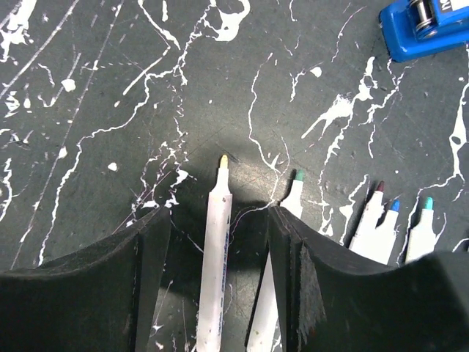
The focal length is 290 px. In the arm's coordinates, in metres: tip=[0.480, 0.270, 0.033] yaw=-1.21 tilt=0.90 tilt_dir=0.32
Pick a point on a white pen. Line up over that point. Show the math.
White pen: pixel (213, 279)
Going straight down, the gripper lands at: (219, 210)
Offset right in the picture ≈ -0.003 m
Offset up in the picture ≈ -0.039 m
Picture right, in the arm's axes = (cos(yaw), sin(yaw)) = (cos(-1.21), sin(-1.21)) = (0.353, -0.936)
Picture up, in the arm's axes = (-sin(yaw), cos(yaw)) = (0.936, 0.353)
Move = offset right × picture right + offset up × picture up = -0.003 × (0.353, -0.936) + (-0.039) × (0.936, 0.353) = (-0.038, -0.011) m
New position = tip + move = (0.480, 0.270) + (-0.038, -0.011) = (0.442, 0.259) m
Distance to move = √((-0.038)² + (-0.011)²) = 0.040 m
Lined up to begin with (within 0.02 m)? 0.040 ≥ 0.02, so no
